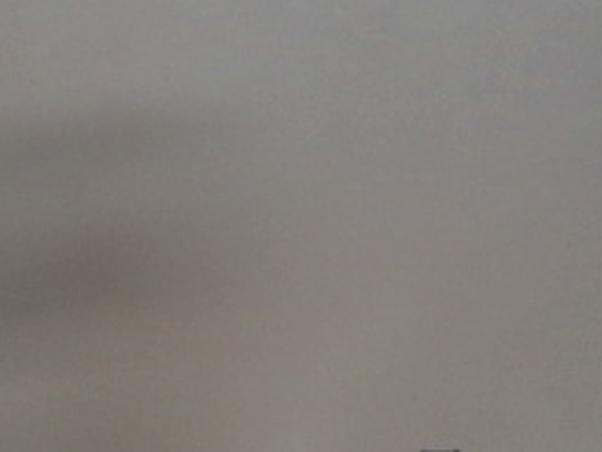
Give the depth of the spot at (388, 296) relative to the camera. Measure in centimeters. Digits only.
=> 67.3
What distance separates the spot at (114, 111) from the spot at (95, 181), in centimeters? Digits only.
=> 5.2
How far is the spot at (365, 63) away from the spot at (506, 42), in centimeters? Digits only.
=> 9.9
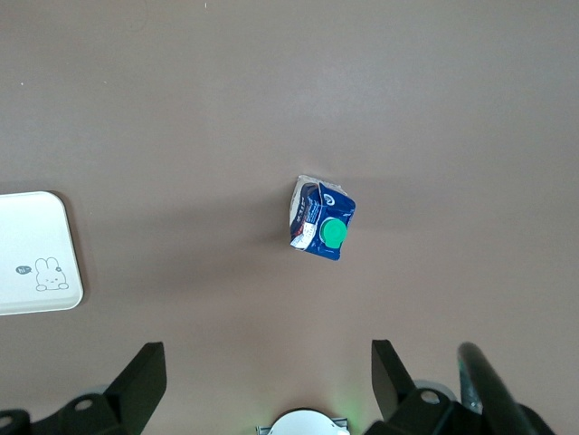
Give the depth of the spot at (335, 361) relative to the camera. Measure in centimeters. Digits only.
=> 68.4
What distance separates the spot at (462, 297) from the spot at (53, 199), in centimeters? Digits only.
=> 75.9
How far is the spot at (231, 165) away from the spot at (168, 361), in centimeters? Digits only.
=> 40.2
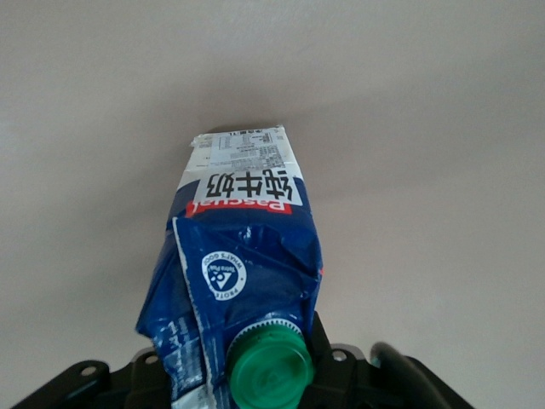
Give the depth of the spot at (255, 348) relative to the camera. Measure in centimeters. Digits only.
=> 10.3
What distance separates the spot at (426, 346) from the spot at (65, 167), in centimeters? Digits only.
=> 43.2
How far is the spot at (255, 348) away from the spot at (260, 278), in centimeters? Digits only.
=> 2.3
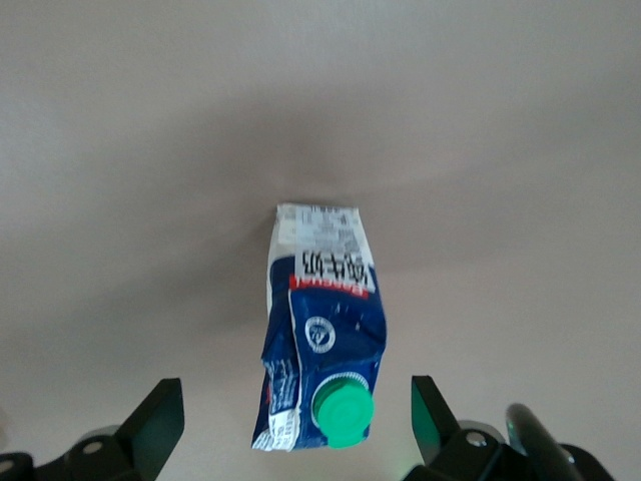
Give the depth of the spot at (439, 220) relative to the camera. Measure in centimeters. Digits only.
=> 37.0
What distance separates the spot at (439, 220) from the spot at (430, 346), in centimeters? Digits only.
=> 15.2
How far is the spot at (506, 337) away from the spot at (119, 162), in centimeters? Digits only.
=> 43.3
